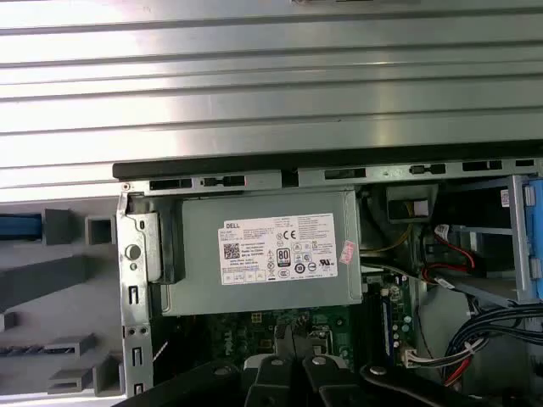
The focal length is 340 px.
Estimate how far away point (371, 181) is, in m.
0.215
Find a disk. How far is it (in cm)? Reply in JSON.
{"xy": [19, 225], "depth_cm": 30.3}
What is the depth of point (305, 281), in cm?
22.1
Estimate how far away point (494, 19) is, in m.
0.392
